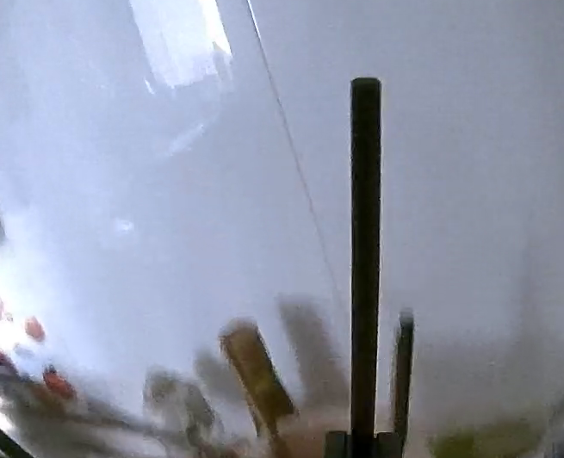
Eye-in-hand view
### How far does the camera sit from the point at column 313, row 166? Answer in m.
0.35 m.

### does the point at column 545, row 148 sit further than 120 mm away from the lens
Yes.

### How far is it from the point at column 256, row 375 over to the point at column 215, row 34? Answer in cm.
24 cm.

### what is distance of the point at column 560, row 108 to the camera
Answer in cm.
27 cm.

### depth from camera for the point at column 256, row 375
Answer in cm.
39 cm.

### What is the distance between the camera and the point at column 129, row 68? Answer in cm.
36 cm.

